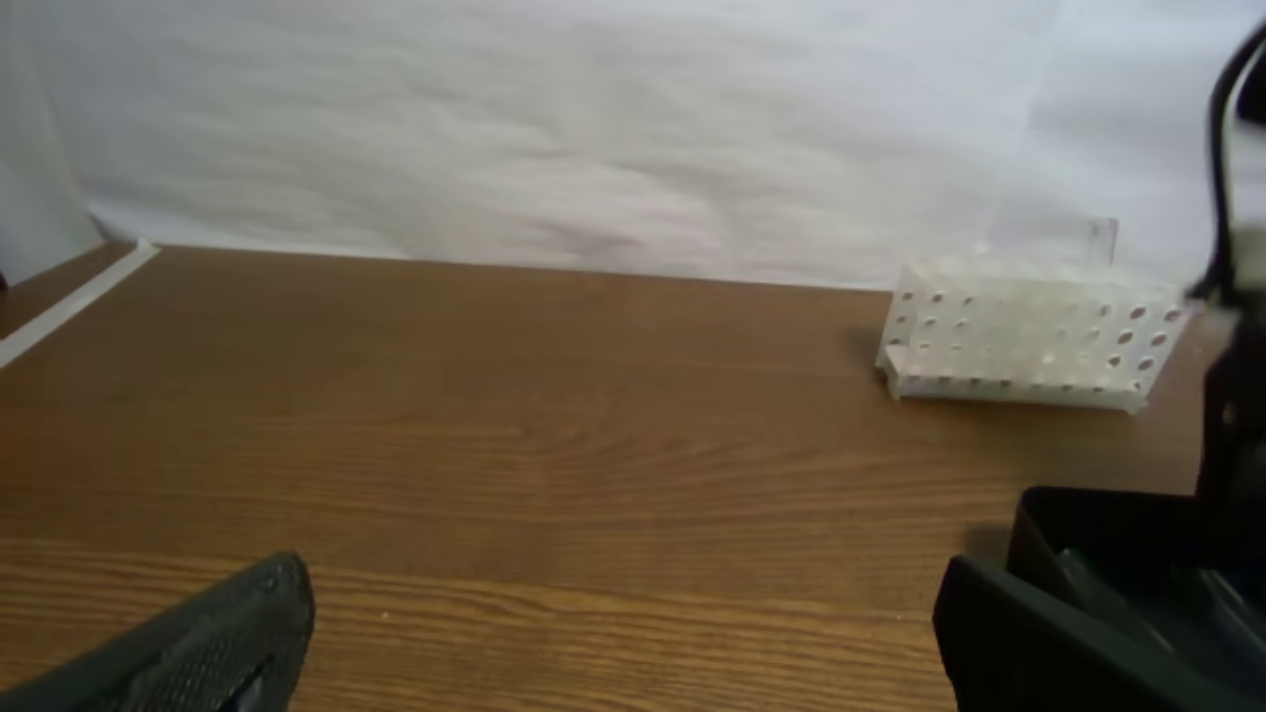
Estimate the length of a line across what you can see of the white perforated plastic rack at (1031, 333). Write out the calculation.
Physical span ~ 9.7 cm
Edges: (1030, 399), (1039, 265)
Apparent span = sqrt((1039 - 1030)**2 + (399 - 265)**2) = 134 px
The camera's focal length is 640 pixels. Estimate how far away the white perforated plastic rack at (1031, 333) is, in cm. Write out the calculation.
Depth = focal length * physical span / apparent span = 640 * 9.7 / 134 = 46.3 cm
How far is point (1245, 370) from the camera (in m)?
0.295
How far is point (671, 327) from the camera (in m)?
0.549
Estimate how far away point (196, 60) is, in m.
0.572
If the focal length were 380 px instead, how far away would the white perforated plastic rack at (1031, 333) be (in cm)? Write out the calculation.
Depth = focal length * physical span / apparent span = 380 * 9.7 / 134 = 27.5 cm
